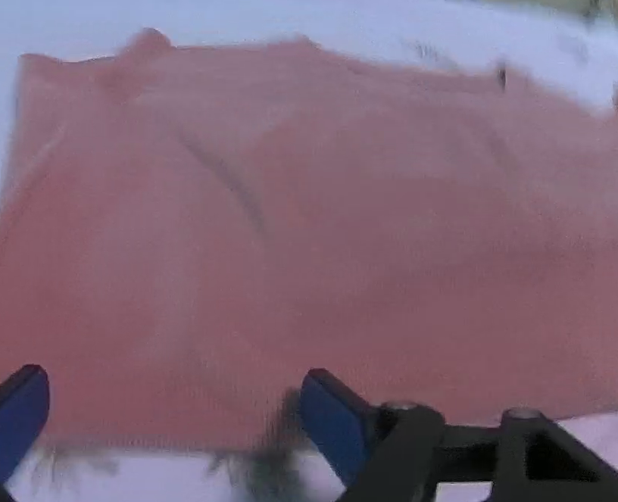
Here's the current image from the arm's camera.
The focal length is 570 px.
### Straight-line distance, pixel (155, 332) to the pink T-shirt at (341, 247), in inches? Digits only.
3

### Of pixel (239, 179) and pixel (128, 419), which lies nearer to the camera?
pixel (128, 419)

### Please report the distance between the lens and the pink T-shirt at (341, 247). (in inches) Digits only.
9

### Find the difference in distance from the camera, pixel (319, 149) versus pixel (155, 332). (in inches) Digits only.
4

